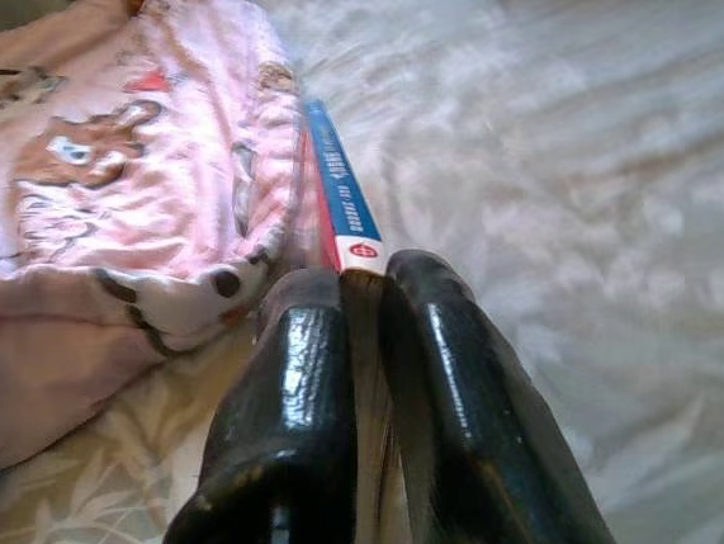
camera to the surface at x=266, y=274 distance pls
Give it in centimeters.
=> 35.6 cm
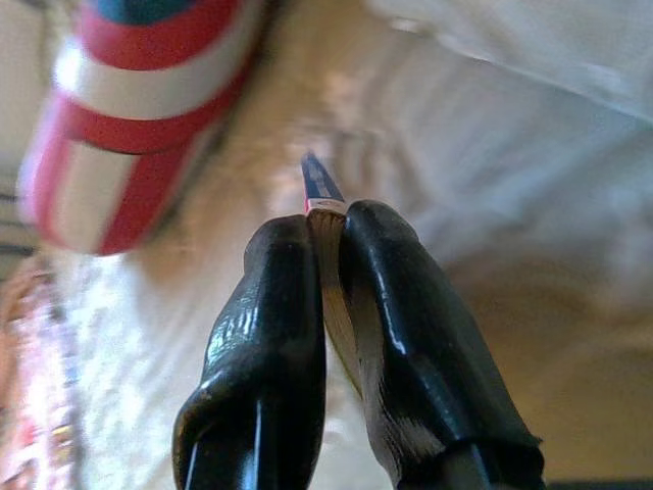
camera to the surface at x=123, y=51 distance pls
Give it in centimeters.
=> 42.9 cm
